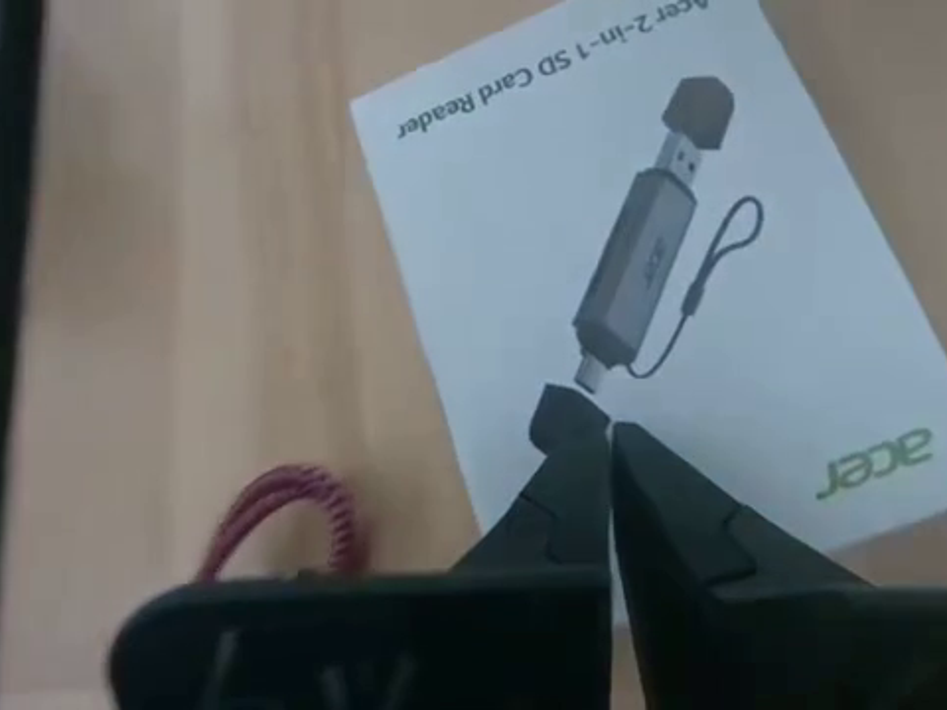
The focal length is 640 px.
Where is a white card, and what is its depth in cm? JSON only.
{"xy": [805, 397], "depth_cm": 11.4}
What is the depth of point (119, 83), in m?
0.168
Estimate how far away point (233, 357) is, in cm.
14.3
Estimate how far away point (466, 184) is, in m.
0.134
